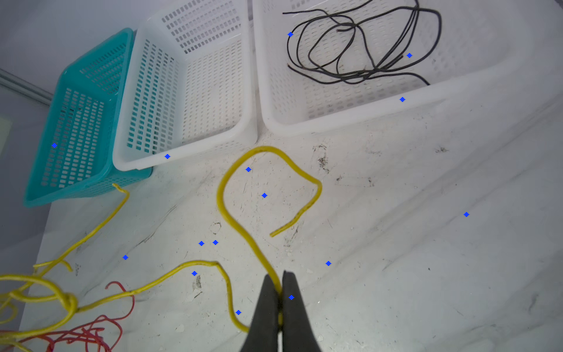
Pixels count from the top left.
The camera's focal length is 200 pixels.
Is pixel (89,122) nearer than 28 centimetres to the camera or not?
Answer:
no
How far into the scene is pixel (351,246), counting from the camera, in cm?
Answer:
26.9 centimetres
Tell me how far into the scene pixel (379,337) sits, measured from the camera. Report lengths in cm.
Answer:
23.3 centimetres
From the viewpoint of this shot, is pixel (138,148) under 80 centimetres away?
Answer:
yes
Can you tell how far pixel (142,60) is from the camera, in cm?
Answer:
41.6 centimetres
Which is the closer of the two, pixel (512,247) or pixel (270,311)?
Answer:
pixel (270,311)
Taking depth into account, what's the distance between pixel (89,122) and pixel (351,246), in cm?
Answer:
69.6 centimetres
